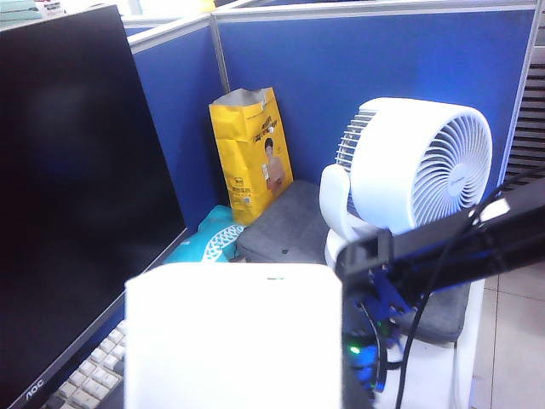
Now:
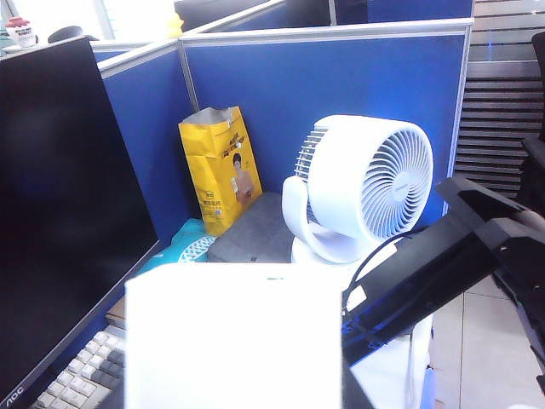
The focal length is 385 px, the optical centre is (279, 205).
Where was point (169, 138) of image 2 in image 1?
[199, 120]
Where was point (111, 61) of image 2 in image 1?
[138, 37]
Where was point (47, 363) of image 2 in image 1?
[68, 355]
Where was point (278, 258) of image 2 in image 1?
[310, 251]
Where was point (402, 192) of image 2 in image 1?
[458, 185]
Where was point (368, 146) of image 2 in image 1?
[423, 133]
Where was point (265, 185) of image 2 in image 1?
[296, 172]
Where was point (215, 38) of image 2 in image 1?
[251, 13]
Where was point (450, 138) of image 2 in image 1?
[507, 130]
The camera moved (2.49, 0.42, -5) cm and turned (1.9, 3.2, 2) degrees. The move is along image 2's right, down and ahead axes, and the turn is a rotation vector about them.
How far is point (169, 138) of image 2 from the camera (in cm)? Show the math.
Match in image 1: (199, 120)
Lens distortion: small
Without the rotation = (199, 120) rotated by (-1.9, -3.2, -2) degrees = (174, 135)
Shift in x = 174 - 169 = 5 px, too small to triangulate
Estimated depth ≈ 89.9 cm
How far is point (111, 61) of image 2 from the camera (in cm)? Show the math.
Match in image 1: (138, 37)
Lens distortion: small
Without the rotation = (138, 37) rotated by (-1.9, -3.2, -2) degrees = (110, 54)
Shift in y = 54 - 61 = -7 px, too small to triangulate
Estimated depth ≈ 72.3 cm
